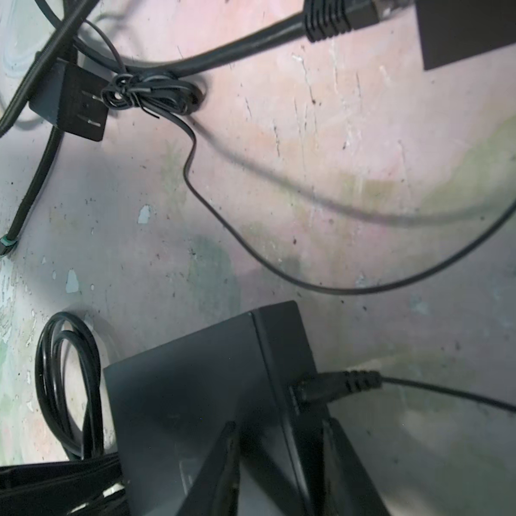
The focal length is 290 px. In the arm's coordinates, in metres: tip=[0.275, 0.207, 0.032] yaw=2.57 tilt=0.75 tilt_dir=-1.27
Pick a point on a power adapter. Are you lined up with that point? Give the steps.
Power adapter: pixel (71, 102)
Spot straight below the gripper: (273, 435)
Gap right in the picture ≈ -0.139 m
Gap up in the picture ≈ 0.140 m
Picture right, in the arm's axes = (cos(yaw), sin(yaw)) = (cos(2.57), sin(2.57)) = (-0.841, 0.541)
Picture up, in the arm's axes = (-sin(yaw), cos(yaw)) = (-0.541, -0.841)
Move = gap right · picture right + gap up · picture up = -0.139 · (-0.841, 0.541) + 0.140 · (-0.541, -0.841) = (0.041, -0.193) m
New position = tip + move = (0.275, 0.207) + (0.041, -0.193) = (0.316, 0.014) m
Length of the move = √(0.041² + (-0.193)²) = 0.197 m
Lined up (within 0.02 m)? 0.197 ≥ 0.02, so no
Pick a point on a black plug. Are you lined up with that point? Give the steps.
Black plug: pixel (330, 386)
Spot straight below the gripper: (273, 435)
Gap right in the picture ≈ 0.018 m
Gap up in the picture ≈ 0.018 m
Picture right, in the arm's axes = (cos(yaw), sin(yaw)) = (cos(2.57), sin(2.57)) = (-0.841, 0.541)
Picture up, in the arm's axes = (-sin(yaw), cos(yaw)) = (-0.541, -0.841)
Move = gap right · picture right + gap up · picture up = 0.018 · (-0.841, 0.541) + 0.018 · (-0.541, -0.841) = (-0.025, -0.005) m
New position = tip + move = (0.275, 0.207) + (-0.025, -0.005) = (0.250, 0.202) m
Length of the move = √((-0.025)² + (-0.005)²) = 0.025 m
Lined up (within 0.02 m)? 0.025 ≥ 0.02, so no
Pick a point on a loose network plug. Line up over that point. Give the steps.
Loose network plug: pixel (0, 250)
Spot straight below the gripper: (273, 435)
Gap right in the picture ≈ -0.314 m
Gap up in the picture ≈ 0.067 m
Picture right, in the arm's axes = (cos(yaw), sin(yaw)) = (cos(2.57), sin(2.57)) = (-0.841, 0.541)
Picture up, in the arm's axes = (-sin(yaw), cos(yaw)) = (-0.541, -0.841)
Move = gap right · picture right + gap up · picture up = -0.314 · (-0.841, 0.541) + 0.067 · (-0.541, -0.841) = (0.228, -0.226) m
New position = tip + move = (0.275, 0.207) + (0.228, -0.226) = (0.503, -0.019) m
Length of the move = √(0.228² + (-0.226)²) = 0.321 m
Lined up before moving (within 0.02 m)? 0.321 ≥ 0.02, so no
